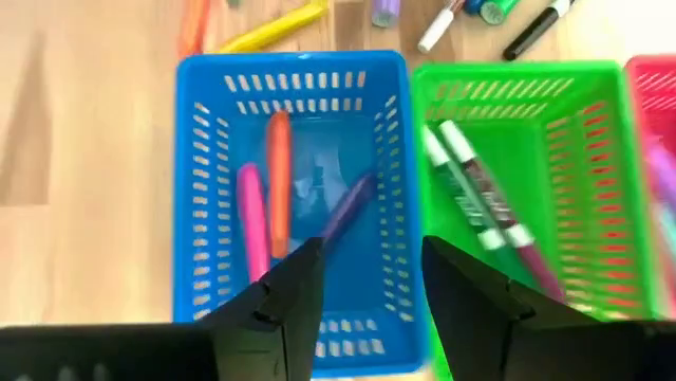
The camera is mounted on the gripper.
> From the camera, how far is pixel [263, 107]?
0.206m.
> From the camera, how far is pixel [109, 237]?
0.206m.
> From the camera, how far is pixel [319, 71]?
0.178m.
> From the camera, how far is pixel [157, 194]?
0.210m.
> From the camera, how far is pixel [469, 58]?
0.230m.
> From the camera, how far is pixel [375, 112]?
0.214m.
